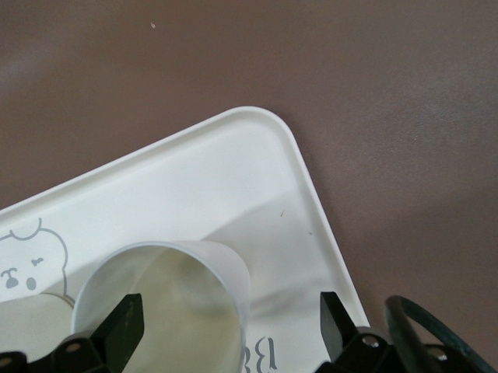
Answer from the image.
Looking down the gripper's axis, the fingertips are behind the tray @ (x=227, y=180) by 5 cm.
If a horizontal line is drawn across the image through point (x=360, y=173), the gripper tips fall below it.
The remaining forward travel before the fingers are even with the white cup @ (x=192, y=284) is 4 cm.
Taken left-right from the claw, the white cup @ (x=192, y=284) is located 3 cm left.
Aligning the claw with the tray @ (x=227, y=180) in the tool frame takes 0 cm left and 6 cm up.
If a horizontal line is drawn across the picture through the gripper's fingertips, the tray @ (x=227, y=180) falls above it.
